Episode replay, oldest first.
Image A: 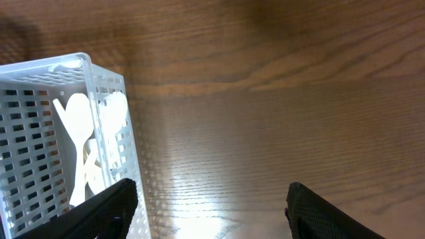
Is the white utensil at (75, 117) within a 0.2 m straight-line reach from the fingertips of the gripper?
no
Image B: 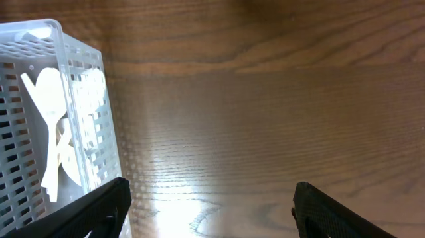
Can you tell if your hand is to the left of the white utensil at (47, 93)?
no
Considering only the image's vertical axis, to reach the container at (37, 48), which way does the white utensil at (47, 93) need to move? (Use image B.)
up
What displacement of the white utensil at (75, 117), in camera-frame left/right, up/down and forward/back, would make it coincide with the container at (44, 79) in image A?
left: 0.020 m, then up: 0.043 m, then back: 0.027 m
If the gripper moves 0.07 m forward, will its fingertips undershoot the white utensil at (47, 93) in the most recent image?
yes
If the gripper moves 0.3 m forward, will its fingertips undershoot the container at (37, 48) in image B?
no
